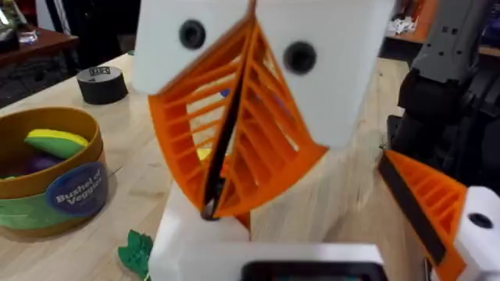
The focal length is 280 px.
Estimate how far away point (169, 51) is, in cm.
12.5
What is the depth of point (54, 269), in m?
0.291
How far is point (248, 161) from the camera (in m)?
0.134
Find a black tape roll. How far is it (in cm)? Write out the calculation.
Position in the image: (101, 81)
Opposite edges: (82, 91), (123, 78)
Span in the image = √((123 − 82)² + (91 − 78)²) = 43 px
Real span ≈ 8.1 cm
Distance = focal length × real span ÷ span in the image = 280 × 8.1 ÷ 43 = 52.7 cm
